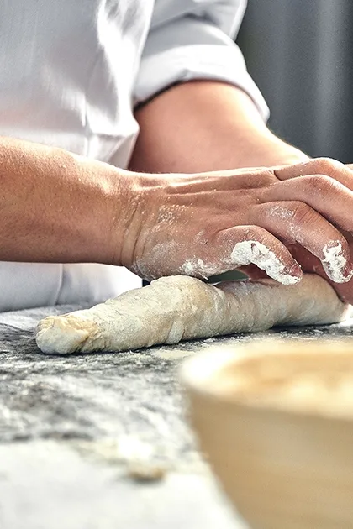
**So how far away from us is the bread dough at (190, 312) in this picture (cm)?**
79.1 cm

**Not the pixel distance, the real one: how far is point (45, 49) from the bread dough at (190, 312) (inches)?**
10.8 in

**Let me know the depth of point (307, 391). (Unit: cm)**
46.1 cm

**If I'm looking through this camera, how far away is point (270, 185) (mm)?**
854 mm

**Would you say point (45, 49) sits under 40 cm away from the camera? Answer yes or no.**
no

